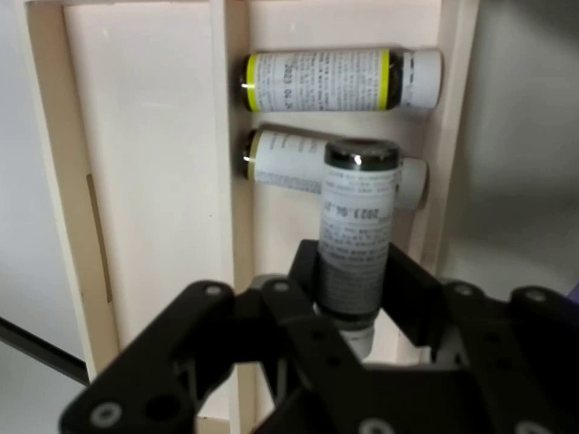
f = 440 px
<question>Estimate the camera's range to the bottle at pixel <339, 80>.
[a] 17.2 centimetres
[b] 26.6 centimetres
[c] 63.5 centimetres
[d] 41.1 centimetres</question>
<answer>a</answer>
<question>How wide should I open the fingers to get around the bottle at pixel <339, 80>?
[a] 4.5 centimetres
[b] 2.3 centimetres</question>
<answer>b</answer>
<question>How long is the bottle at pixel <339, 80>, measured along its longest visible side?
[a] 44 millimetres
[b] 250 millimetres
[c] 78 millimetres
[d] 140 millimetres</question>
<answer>c</answer>
